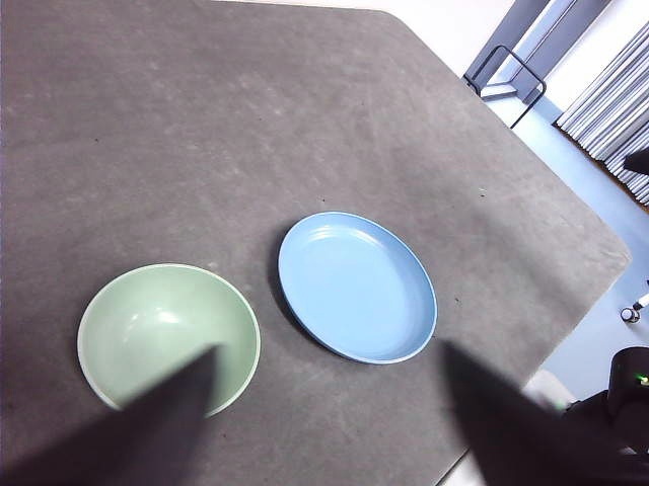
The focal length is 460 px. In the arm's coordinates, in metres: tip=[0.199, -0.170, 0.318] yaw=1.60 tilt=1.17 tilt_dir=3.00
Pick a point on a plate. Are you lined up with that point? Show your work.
Plate: at (355, 287)
Spot straight below the gripper: below the image
Offset right in the image ≈ 0.137 m
Offset up in the image ≈ 0.275 m
Image right, in the arm's axes = (cos(yaw), sin(yaw)) = (cos(1.60), sin(1.60)) = (-0.029, 1.000)
Image up, in the arm's axes = (-sin(yaw), cos(yaw)) = (-1.000, -0.029)
Move = offset right × image right + offset up × image up = 0.137 × (-0.029, 1.000) + 0.275 × (-1.000, -0.029) = (-0.279, 0.129) m
New position = tip + move = (0.199, -0.170) + (-0.279, 0.129) = (-0.080, -0.041) m
Distance to move = √((-0.279)² + 0.129²) = 0.307 m
Lined up (within 0.02 m)? 0.307 ≥ 0.02, so no
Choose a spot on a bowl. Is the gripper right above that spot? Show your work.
Bowl: at (163, 328)
Spot straight below the gripper: below the image
Offset right in the image ≈ -0.053 m
Offset up in the image ≈ 0.171 m
Image right, in the arm's axes = (cos(yaw), sin(yaw)) = (cos(1.60), sin(1.60)) = (-0.029, 1.000)
Image up, in the arm's axes = (-sin(yaw), cos(yaw)) = (-1.000, -0.029)
Move = offset right × image right + offset up × image up = -0.053 × (-0.029, 1.000) + 0.171 × (-1.000, -0.029) = (-0.169, -0.058) m
New position = tip + move = (0.199, -0.170) + (-0.169, -0.058) = (0.030, -0.228) m
Distance to move = √((-0.169)² + (-0.058)²) = 0.179 m
Lined up (within 0.02 m)? 0.179 ≥ 0.02, so no
